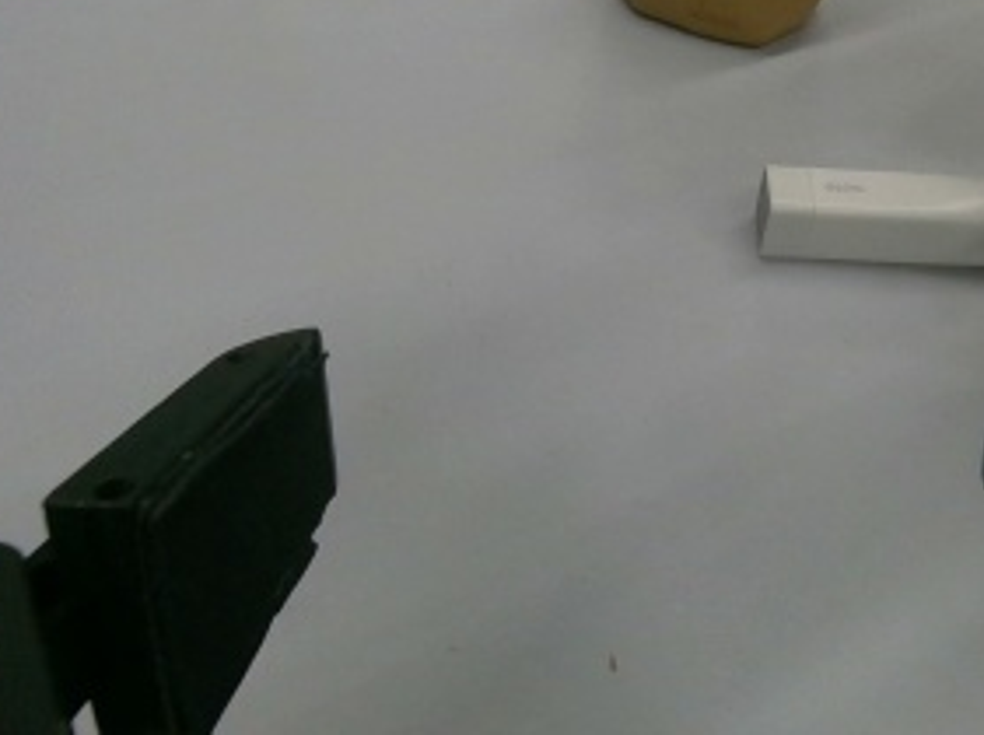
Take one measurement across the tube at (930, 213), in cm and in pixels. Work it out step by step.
Actual size ≈ 2.4 cm
Opposite edges: (928, 263), (932, 175)
Apparent size = sqrt((932 - 928)^2 + (263 - 175)^2) = 88 px
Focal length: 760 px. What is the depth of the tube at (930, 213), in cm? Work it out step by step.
Depth = focal length * actual size / apparent size = 760 * 2.4 / 88 = 20.7 cm
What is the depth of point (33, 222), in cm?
21.8
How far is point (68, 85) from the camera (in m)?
0.263
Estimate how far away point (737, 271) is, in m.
0.213
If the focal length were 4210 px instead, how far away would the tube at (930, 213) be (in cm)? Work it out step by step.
Depth = focal length * actual size / apparent size = 4210 * 2.4 / 88 = 114.8 cm
